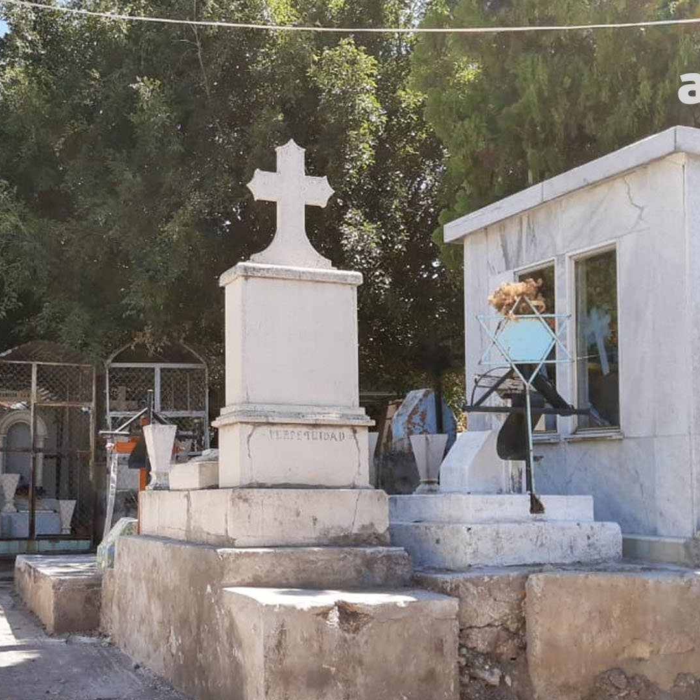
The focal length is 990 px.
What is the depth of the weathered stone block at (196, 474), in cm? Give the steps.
Edges: (168, 476), (218, 476)
Real span ≈ 33.4 cm
Span in pixels = 218 − 168 = 50 px
Distance from the camera = focal length × real span / span in pixels = 990 × 33.4 / 50 = 661.3 cm
